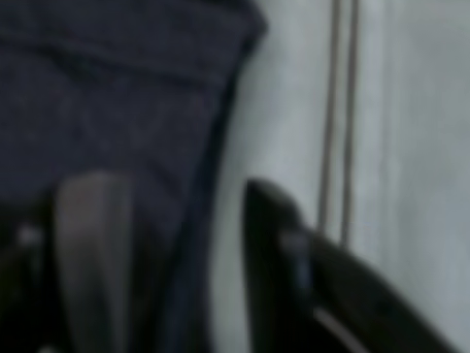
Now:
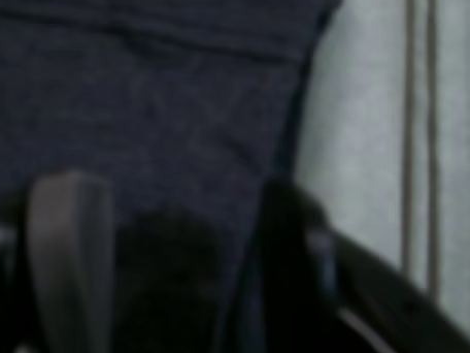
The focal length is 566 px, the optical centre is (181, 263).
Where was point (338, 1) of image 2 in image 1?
[263, 28]
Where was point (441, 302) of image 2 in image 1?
hidden
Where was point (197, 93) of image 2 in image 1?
[123, 115]
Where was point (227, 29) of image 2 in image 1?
[155, 53]
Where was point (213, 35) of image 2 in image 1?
[141, 58]
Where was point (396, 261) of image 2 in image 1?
hidden
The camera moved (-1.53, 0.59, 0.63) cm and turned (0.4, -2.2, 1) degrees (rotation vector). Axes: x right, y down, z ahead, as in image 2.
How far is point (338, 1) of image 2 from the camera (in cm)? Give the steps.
Same point in image 1: (263, 28)
Lens distortion: small
With the camera's turn undone = (263, 28) rotated by (-0.4, 2.2, -1) degrees = (281, 30)
Shift in x = 281 - 338 = -57 px
Pixels from centre = 281 - 181 = 100 px
Depth = (focal length × move right - pixels from centre × move ahead) / shift = (566 × (-1.53) - 100 × 0.63) / (-57) = (-865.98 - 63) / (-57) = -928.98 / (-57) = 16.3 cm
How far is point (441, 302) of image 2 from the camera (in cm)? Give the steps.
Same point in image 1: hidden, so can't triangulate
Depth ≈ 13.9 cm
